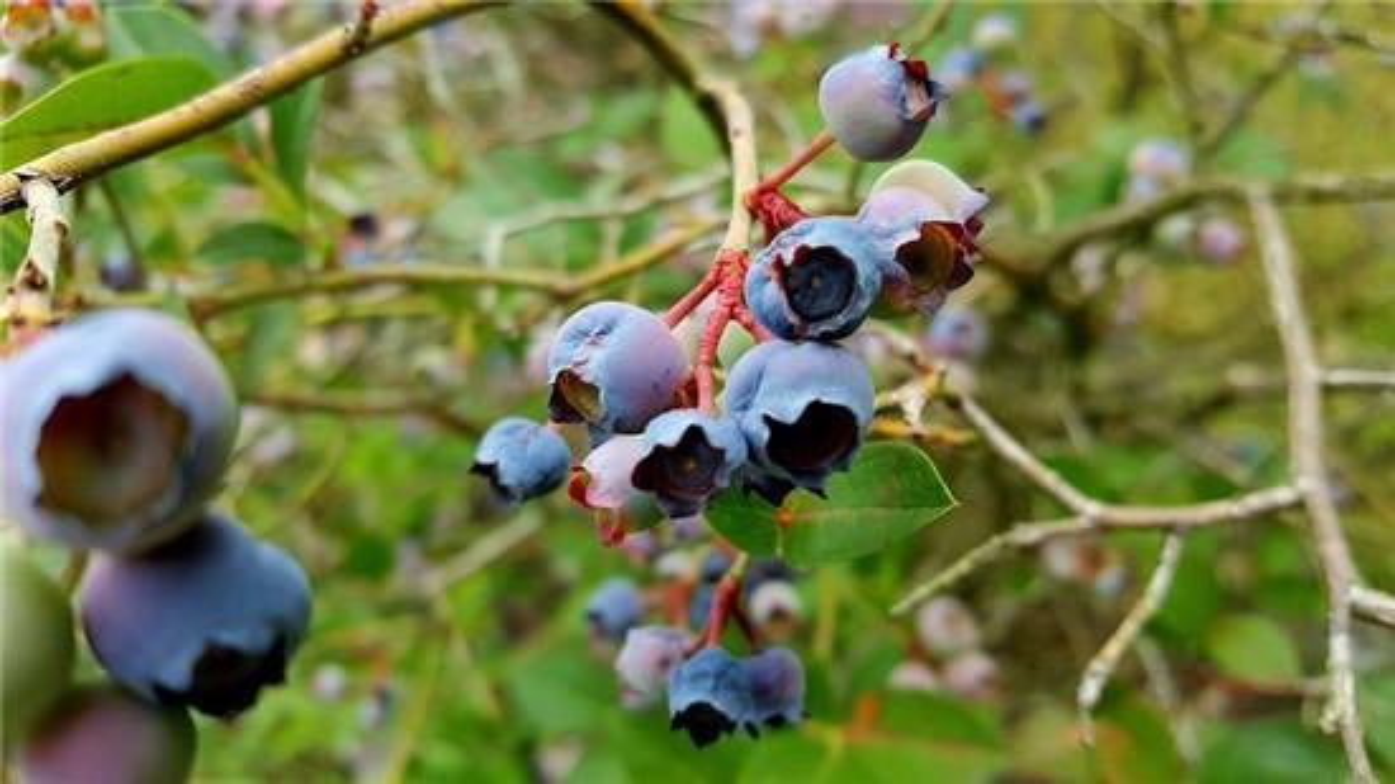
Looking at this picture, how long is the blueberry cluster located at (762, 389)? Answer: close to 5cm
What is the depth value of the blueberry cluster located at (762, 389)? Answer: About 16cm.
